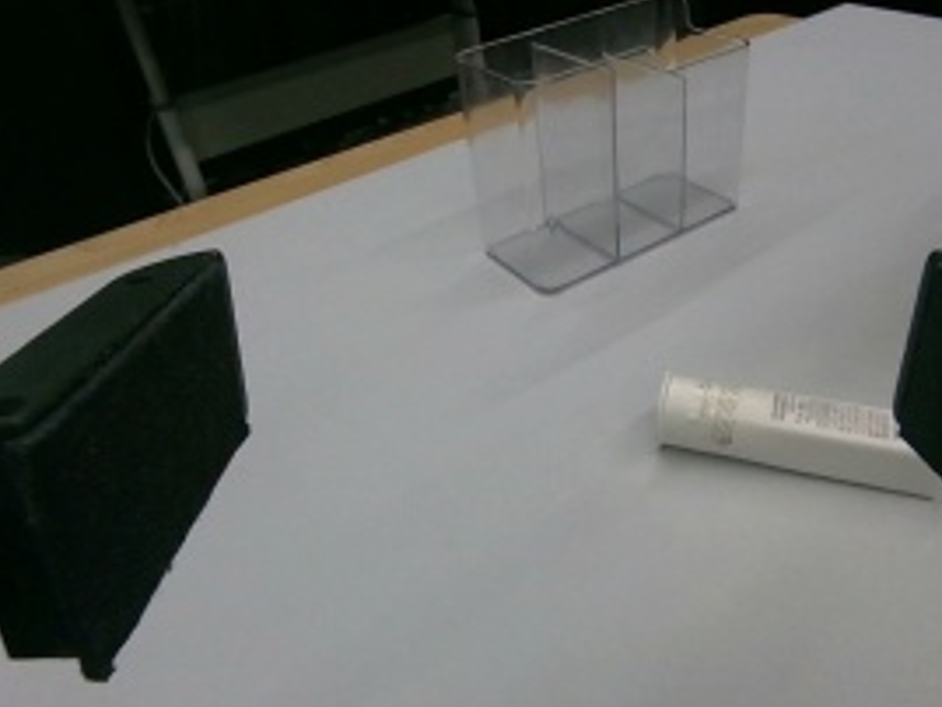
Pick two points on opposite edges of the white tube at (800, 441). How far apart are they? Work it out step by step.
Actual size ≈ 2.5 cm
Endpoints: (795, 472), (809, 396)
Apparent size = √((809 - 795)² + (472 - 396)²) = 77 px
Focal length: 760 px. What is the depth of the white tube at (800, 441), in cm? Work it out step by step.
Distance from the camera = focal length × actual size / apparent size = 760 × 2.5 / 77 = 24.7 cm
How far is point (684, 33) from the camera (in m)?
0.381
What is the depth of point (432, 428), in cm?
29.2
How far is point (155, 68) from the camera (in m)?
1.521
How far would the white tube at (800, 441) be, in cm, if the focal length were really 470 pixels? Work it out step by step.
Distance from the camera = focal length × actual size / apparent size = 470 × 2.5 / 77 = 15.3 cm
